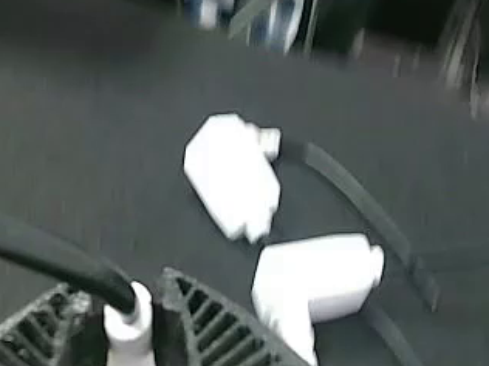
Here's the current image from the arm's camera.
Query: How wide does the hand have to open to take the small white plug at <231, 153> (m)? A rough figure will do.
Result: My estimate is 0.04 m.
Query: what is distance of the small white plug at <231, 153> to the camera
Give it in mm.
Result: Maybe 337 mm.
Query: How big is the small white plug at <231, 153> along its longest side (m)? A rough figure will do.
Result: About 0.06 m, I think.
